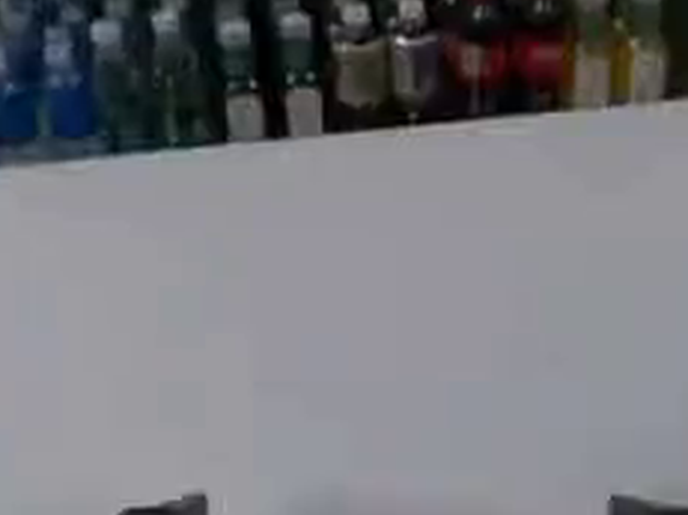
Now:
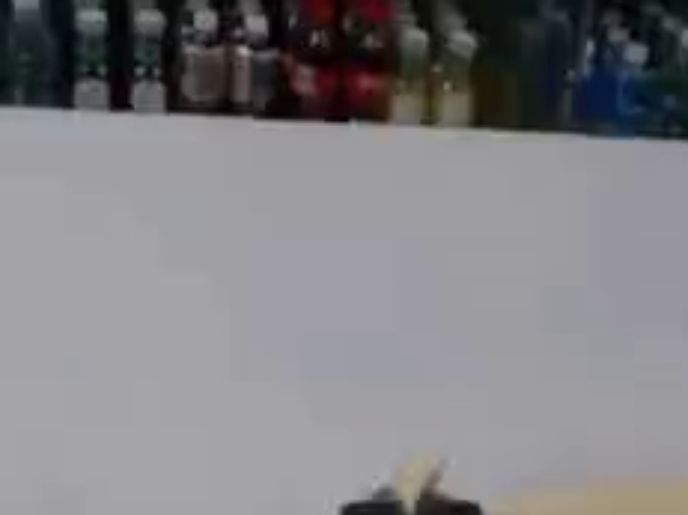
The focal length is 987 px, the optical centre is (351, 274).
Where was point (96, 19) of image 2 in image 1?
[240, 31]
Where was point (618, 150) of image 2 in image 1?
out of view
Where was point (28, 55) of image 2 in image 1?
[174, 80]
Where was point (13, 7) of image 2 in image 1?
[154, 32]
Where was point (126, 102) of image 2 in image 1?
[281, 116]
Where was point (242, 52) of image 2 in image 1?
[399, 42]
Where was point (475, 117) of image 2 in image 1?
[669, 73]
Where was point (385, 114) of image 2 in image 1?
[566, 85]
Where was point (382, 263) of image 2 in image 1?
[635, 308]
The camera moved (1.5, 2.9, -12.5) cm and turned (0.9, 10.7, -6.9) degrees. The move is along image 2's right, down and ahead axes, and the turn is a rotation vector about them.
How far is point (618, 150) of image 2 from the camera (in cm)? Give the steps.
In image 1: out of view, so can't triangulate
Depth: about 60.0 cm
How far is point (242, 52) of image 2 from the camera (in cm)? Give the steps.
In image 1: (399, 42)
Lens distortion: small
Corrected for the turn = (399, 42) rotated by (-0.9, -10.7, 6.9) degrees = (241, 53)
Disparity in x = 241 - 242 = -1 px, too small to triangulate
Depth: about 130.3 cm
